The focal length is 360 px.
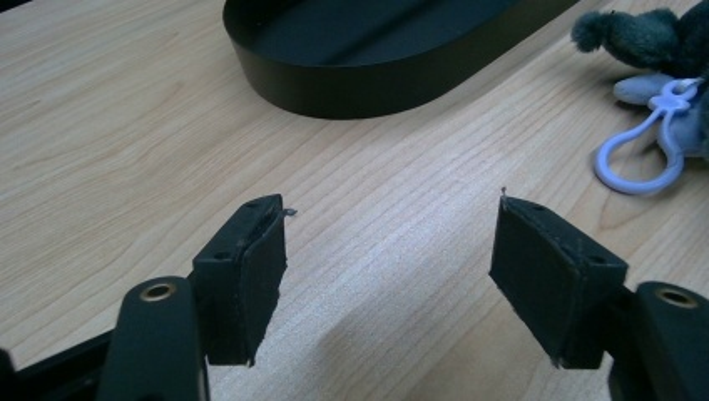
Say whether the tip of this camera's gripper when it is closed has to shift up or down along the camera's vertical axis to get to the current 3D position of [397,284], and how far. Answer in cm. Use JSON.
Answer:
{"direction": "down", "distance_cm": 2.3}

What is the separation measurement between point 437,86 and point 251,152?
0.098 metres

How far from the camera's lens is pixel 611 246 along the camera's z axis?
130 millimetres

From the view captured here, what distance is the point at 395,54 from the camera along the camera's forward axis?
0.209 metres

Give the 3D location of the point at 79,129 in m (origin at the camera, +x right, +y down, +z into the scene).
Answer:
(-0.159, -0.041, 0.208)

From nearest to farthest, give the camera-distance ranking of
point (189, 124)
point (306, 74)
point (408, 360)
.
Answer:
point (408, 360), point (306, 74), point (189, 124)

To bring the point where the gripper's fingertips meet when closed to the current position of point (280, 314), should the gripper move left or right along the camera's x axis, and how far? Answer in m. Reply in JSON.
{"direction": "left", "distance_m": 0.036}

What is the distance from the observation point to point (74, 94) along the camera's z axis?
231 mm

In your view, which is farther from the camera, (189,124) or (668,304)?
(189,124)

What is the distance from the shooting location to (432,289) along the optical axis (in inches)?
5.06

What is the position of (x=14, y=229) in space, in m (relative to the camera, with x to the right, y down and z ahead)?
(-0.159, 0.014, 0.169)

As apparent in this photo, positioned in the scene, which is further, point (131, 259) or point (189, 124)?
point (189, 124)

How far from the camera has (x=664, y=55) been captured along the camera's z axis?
151 mm

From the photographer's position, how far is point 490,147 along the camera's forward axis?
164 mm

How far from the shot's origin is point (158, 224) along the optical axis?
16.1 centimetres

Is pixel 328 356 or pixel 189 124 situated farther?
pixel 189 124

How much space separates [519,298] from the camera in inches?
3.48

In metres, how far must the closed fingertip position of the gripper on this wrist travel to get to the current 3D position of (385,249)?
0.029

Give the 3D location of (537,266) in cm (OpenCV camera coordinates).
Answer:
(4.1, 1.5, 8.0)

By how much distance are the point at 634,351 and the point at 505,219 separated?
0.039m

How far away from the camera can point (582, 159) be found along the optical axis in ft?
0.505

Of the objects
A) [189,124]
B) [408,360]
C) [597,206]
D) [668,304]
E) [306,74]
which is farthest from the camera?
[189,124]

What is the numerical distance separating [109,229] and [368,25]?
185mm

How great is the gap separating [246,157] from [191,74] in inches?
3.64

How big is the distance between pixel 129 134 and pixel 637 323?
0.753ft

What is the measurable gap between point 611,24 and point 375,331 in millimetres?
166

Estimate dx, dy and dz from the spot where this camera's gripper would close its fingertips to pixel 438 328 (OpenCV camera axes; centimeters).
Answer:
(1.8, 3.5, 0.7)
